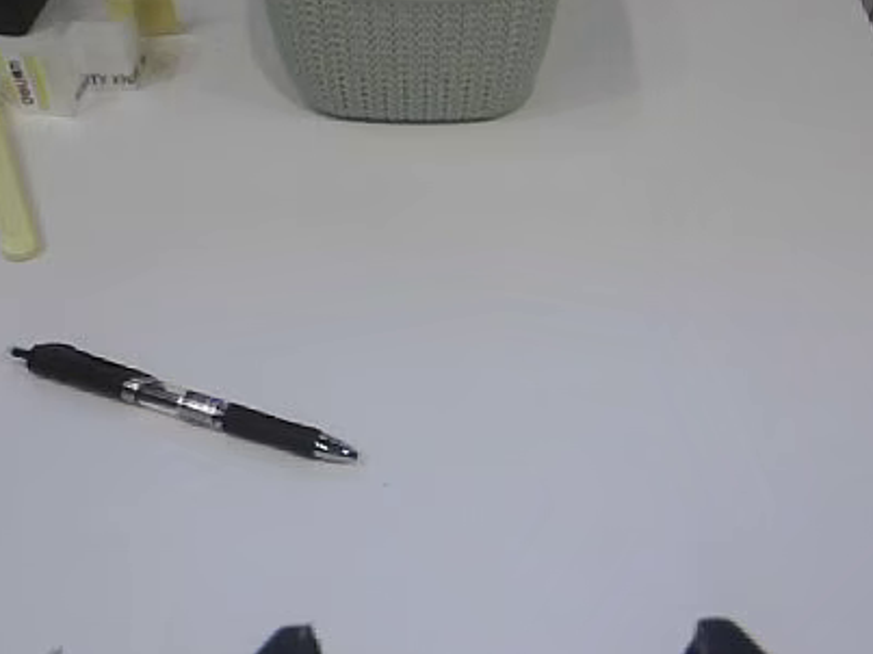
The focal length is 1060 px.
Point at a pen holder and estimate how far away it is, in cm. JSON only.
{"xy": [391, 37], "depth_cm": 50.1}
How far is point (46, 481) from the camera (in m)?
0.40
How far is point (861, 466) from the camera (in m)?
0.43
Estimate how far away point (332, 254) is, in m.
0.49
